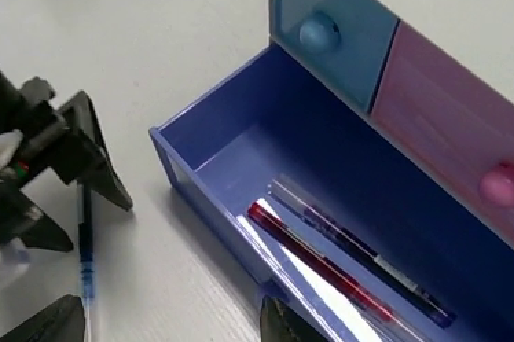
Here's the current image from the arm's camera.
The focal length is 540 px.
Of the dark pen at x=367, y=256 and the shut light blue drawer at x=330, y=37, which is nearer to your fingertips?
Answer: shut light blue drawer
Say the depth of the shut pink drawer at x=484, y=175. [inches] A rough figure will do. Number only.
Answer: 9
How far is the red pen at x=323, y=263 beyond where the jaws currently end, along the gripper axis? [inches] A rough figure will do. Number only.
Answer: 5
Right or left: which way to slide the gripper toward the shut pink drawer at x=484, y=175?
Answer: right
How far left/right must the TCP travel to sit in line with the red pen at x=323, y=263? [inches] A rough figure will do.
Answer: 3 to the right
